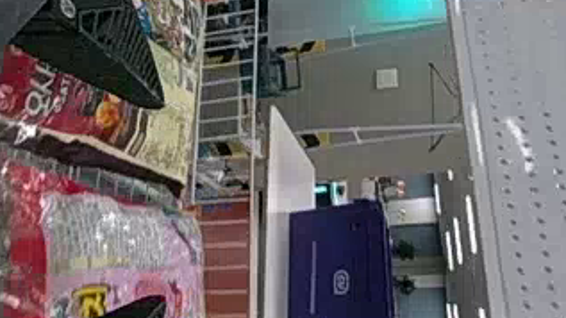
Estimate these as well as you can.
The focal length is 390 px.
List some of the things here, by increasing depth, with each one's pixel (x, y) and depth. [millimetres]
1. green potted plant: [406, 251]; 12464 mm
2. green potted plant: [404, 284]; 12469 mm

